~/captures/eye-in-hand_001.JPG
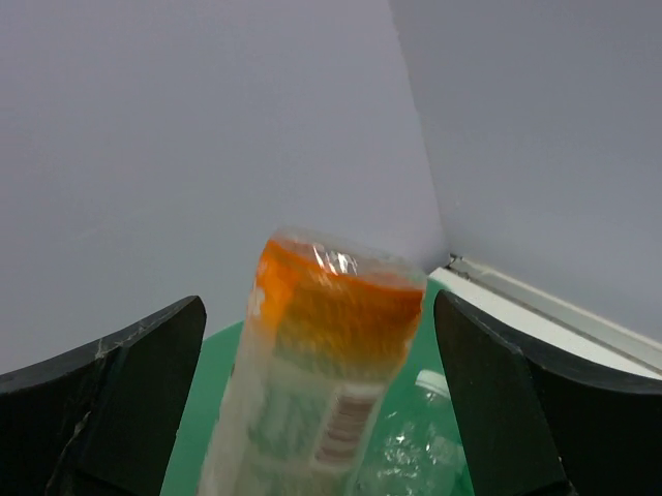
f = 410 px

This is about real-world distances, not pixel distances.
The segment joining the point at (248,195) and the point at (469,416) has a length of 15.2 inches.
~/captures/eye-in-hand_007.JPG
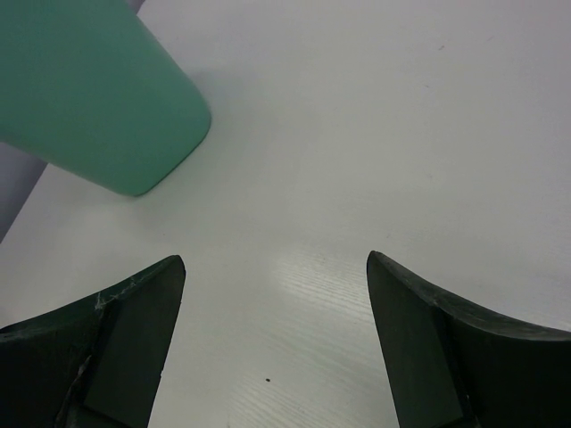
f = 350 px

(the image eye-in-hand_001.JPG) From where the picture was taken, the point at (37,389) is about 2.7 inches away.
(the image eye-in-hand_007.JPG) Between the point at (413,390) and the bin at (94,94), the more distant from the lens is the bin at (94,94).
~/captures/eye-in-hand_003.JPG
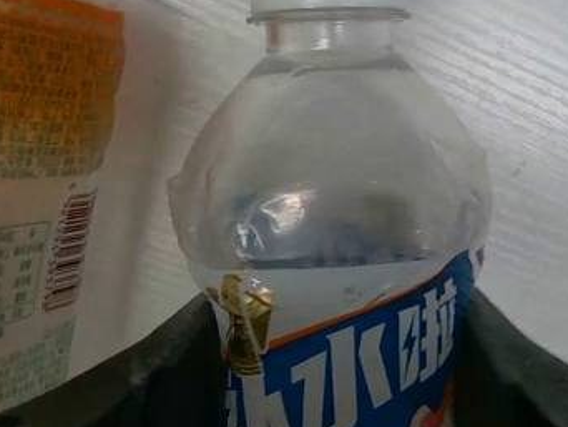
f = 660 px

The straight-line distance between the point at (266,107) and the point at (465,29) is 2.7 inches.
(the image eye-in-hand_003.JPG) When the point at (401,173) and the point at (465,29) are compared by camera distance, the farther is the point at (465,29).
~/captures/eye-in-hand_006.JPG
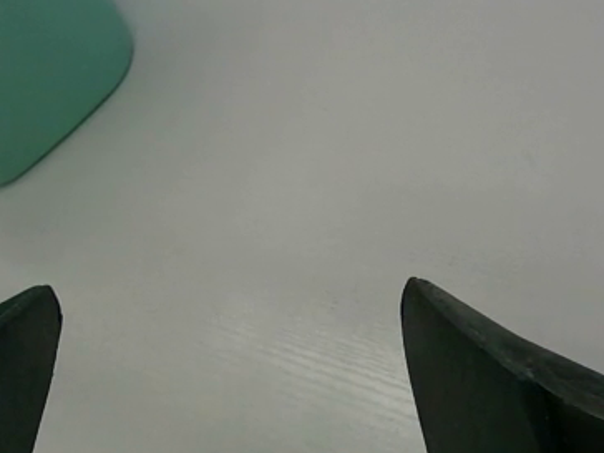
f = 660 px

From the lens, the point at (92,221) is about 17.3 inches away.
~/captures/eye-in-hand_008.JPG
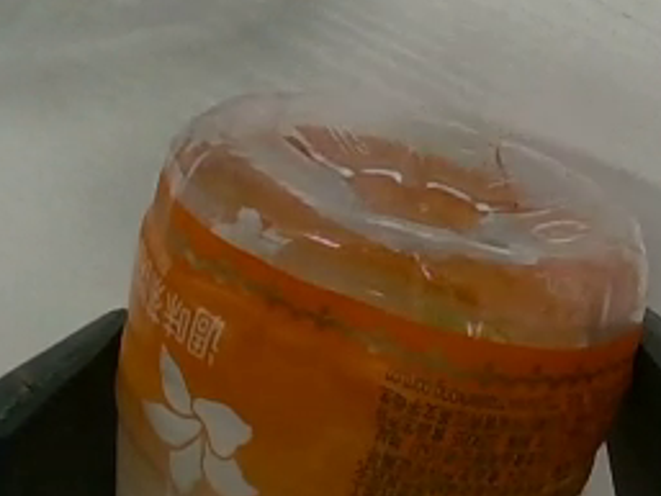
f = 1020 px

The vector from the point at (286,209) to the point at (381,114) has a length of 3.1 inches.
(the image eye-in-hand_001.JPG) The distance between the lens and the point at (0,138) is 13.1 inches.
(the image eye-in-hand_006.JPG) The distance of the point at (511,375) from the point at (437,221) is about 10.0 inches.
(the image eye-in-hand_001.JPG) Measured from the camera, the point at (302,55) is 17.3 inches away.
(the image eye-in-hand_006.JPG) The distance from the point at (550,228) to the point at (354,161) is 4.4 inches.
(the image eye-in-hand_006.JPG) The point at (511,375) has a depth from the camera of 3.7 inches.
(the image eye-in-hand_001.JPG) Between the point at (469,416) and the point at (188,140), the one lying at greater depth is the point at (188,140).
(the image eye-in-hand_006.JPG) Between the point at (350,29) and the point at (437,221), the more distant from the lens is the point at (350,29).
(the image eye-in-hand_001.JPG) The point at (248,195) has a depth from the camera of 18.2 inches.
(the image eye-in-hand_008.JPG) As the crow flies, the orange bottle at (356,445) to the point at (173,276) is 1.1 inches.
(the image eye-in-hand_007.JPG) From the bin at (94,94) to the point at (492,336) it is 16.2 inches.
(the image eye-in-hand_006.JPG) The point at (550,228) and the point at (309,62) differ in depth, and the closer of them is the point at (550,228).
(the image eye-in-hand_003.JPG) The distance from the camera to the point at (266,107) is 4.9 inches.
